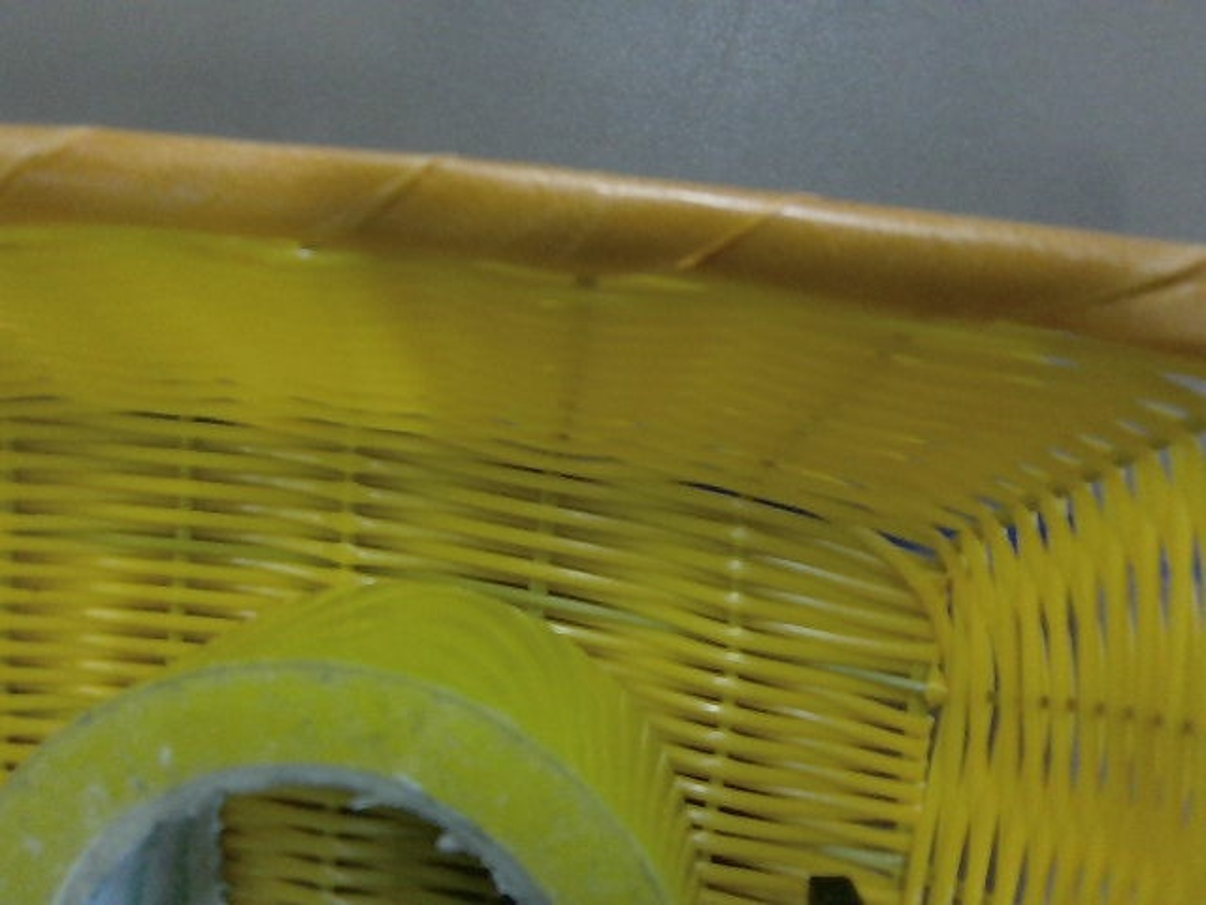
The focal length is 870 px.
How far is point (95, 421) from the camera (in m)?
0.166
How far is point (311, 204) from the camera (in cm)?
10.5
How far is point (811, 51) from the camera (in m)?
0.171
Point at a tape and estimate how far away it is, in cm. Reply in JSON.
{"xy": [424, 698], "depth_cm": 11.7}
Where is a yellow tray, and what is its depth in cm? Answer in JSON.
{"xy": [848, 472], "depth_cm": 15.0}
